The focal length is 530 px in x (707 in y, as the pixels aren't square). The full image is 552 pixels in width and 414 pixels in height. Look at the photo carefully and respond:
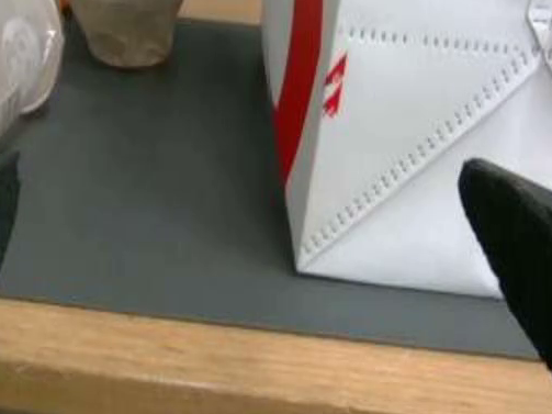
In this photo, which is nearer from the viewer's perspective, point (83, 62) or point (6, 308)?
point (6, 308)

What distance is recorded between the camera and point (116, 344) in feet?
0.722

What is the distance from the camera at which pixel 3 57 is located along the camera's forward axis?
0.980 feet

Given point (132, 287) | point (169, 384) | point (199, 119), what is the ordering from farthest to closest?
point (199, 119) > point (132, 287) > point (169, 384)

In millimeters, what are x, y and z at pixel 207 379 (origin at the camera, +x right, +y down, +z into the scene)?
(-28, 52, 217)

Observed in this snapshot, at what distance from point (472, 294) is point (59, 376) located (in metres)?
0.200

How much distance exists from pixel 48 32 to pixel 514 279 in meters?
0.310

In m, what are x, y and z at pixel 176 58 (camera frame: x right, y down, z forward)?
(-0.094, -0.104, 0.481)

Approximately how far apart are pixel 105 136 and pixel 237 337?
0.555 ft

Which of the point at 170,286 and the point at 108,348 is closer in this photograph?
the point at 108,348

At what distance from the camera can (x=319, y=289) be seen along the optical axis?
10.68 inches

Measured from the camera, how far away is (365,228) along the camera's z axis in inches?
10.41

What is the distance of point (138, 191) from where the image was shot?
0.308 meters

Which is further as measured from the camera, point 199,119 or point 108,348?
point 199,119

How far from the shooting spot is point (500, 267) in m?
0.118

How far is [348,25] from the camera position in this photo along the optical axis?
0.230 metres

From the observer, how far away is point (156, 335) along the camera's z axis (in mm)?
228

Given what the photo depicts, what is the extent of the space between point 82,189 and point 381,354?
175 millimetres

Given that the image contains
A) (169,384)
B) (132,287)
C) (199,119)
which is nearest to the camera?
(169,384)

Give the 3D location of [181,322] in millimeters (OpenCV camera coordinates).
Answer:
(-43, 38, 238)

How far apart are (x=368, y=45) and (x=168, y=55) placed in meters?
0.290

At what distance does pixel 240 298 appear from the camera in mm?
255

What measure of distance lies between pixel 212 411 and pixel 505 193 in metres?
0.139
